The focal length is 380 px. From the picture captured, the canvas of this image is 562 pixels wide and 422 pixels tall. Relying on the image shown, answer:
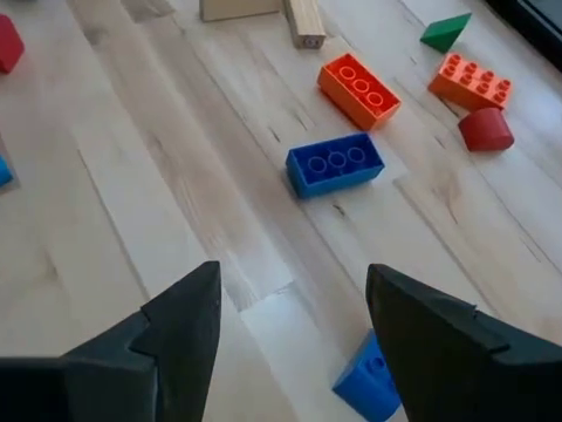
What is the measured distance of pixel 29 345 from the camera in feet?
0.689

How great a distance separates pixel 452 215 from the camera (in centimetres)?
30.0

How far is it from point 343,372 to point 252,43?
279mm

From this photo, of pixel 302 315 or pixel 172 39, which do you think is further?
pixel 172 39

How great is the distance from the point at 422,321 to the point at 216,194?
21.1cm

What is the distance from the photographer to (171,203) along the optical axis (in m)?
0.262

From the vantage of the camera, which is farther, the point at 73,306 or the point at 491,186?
the point at 491,186

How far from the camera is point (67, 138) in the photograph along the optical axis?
26.8 cm

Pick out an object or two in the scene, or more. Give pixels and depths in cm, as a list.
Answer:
- blue block (365, 382): 21.8 cm

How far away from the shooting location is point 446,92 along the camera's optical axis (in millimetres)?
347

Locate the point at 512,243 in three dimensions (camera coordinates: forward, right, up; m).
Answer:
(0.298, 0.178, -0.025)

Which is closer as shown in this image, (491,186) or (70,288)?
(70,288)

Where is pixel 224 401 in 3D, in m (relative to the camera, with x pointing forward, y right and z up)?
(0.217, -0.033, -0.111)

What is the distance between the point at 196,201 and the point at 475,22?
0.356 m

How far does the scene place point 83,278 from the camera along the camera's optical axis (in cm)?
23.1

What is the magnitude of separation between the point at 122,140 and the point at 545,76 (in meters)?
0.407

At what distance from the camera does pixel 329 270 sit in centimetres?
26.3

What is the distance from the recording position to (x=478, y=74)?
34.3 centimetres
